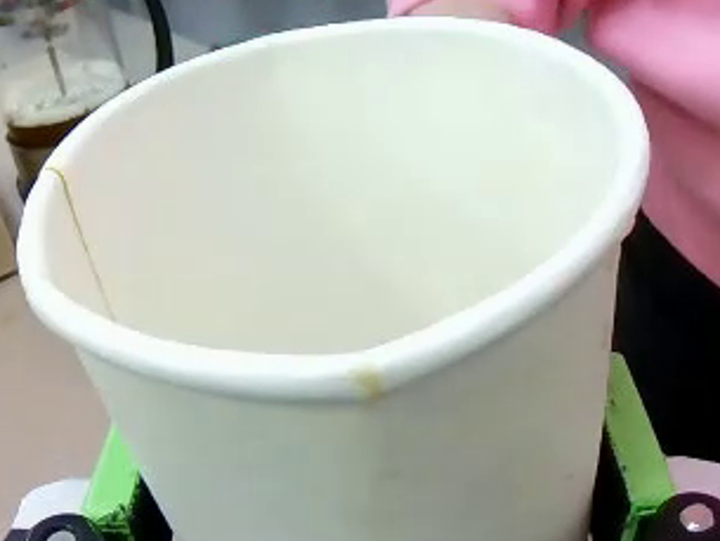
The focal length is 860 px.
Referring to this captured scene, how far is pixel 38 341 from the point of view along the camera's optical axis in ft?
1.319

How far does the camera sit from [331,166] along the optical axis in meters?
0.135

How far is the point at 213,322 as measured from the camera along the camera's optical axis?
5.26 inches

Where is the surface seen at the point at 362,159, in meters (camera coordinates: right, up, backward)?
(0.000, 0.017, -0.134)

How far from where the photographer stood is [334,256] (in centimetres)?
14.1

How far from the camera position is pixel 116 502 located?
0.367 feet

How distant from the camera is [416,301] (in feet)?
0.471

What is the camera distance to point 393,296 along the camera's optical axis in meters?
0.144

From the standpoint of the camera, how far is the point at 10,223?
50.7 cm

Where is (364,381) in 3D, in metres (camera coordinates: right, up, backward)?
(0.000, -0.009, -0.071)

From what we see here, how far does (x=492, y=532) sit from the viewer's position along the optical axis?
0.092 m

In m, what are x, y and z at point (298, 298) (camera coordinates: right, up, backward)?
(-0.010, -0.005, -0.142)
